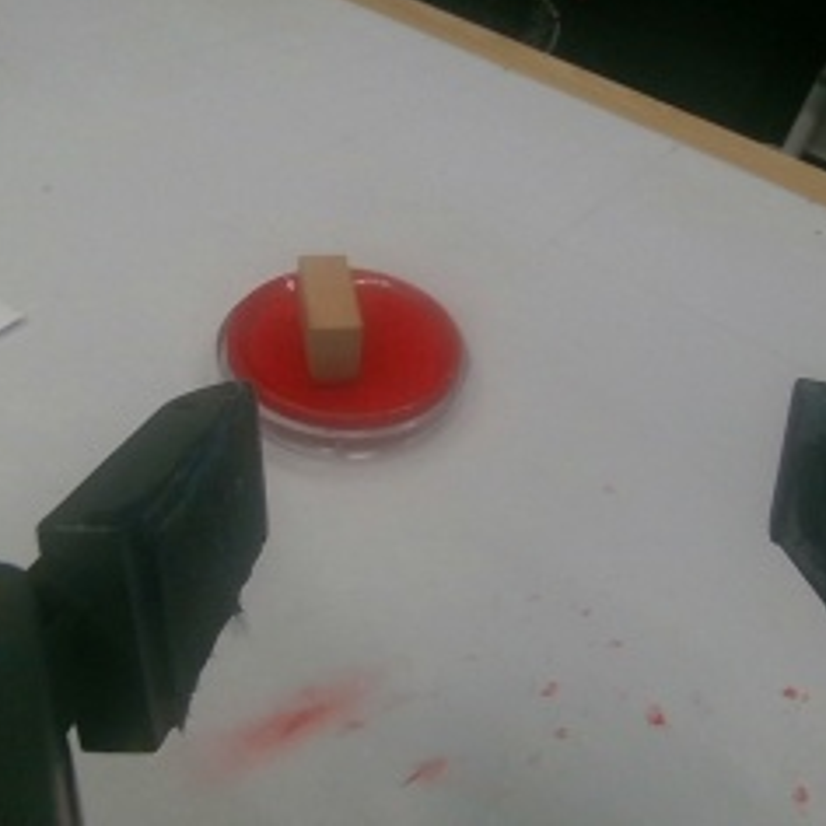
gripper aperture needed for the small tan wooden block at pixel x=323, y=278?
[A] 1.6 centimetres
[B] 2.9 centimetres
[A] 1.6 centimetres
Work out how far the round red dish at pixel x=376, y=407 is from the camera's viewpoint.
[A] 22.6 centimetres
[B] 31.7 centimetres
[A] 22.6 centimetres
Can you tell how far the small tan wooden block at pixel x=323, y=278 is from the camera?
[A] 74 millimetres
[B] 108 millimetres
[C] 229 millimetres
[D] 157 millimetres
[C] 229 millimetres
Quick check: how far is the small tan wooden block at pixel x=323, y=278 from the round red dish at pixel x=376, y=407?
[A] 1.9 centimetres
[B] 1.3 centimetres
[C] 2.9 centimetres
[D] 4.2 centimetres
[D] 4.2 centimetres
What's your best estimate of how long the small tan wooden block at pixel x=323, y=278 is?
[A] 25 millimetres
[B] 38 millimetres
[B] 38 millimetres
